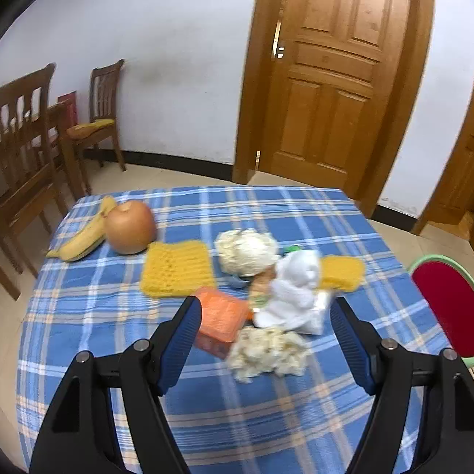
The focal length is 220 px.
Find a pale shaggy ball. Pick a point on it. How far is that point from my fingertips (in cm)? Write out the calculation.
Where the fingertips would meet: pixel (268, 299), depth ~ 13.1 cm
Pale shaggy ball: pixel (246, 250), depth ~ 21.3 cm
Forward = object depth - fingertip depth = 21.3 - 13.1 = 8.2 cm
Right of the fingertips ~ -2.1 cm
Down from the fingertips ~ -2.6 cm
Distance = sqrt(forward**2 + right**2 + down**2) = sqrt(8.2**2 + (-2.1)**2 + (-2.6)**2) = 8.9 cm
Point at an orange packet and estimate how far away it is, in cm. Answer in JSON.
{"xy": [222, 314], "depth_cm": 17.6}
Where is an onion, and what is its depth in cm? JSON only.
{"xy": [130, 228], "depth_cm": 22.6}
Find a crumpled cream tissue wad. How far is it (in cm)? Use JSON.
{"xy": [268, 352], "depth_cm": 15.5}
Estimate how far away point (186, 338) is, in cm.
9.2
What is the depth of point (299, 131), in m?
1.392
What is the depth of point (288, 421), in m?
0.150
